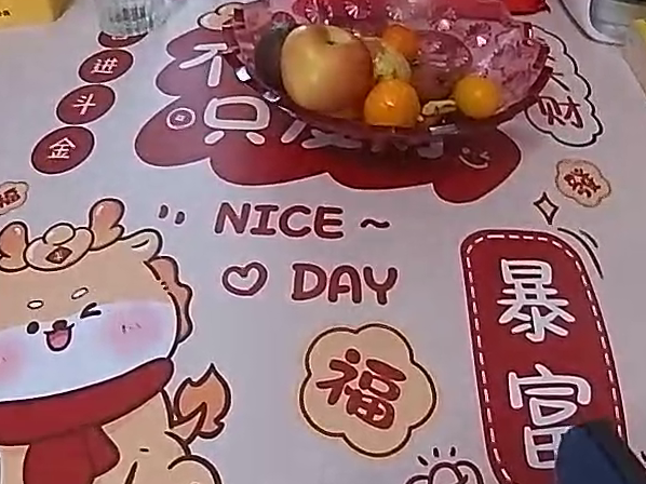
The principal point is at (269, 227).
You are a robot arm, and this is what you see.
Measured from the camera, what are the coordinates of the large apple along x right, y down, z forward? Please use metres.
0.037, -0.118, 0.437
